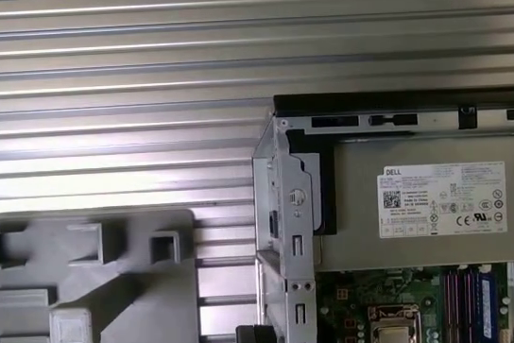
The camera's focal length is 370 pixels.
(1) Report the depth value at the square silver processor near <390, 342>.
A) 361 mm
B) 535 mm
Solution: A
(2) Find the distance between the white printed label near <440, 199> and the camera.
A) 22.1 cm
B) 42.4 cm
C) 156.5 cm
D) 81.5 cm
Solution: A
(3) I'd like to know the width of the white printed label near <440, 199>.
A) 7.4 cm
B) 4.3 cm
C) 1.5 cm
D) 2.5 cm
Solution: B
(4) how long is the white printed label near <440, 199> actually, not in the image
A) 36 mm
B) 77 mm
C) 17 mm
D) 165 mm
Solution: B
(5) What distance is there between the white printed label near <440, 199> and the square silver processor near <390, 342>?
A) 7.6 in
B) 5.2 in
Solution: A
